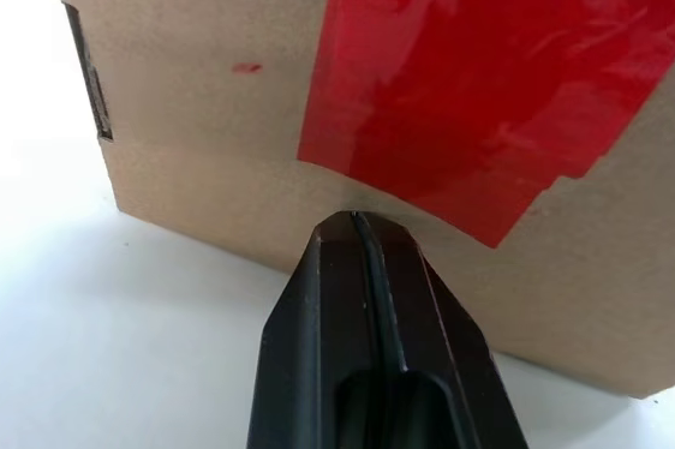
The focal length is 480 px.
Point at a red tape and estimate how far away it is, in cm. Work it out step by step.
Position in the image: (502, 65)
Edge pixels: (312, 78), (662, 78)
Size in the image = 662 - 312 = 350 px
Physical size ~ 4.8 cm
Depth = focal length * physical size / size in the image = 480 * 4.8 / 350 = 6.6 cm
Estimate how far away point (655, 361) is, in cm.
9.7
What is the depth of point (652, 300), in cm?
8.5
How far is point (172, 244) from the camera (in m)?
0.125
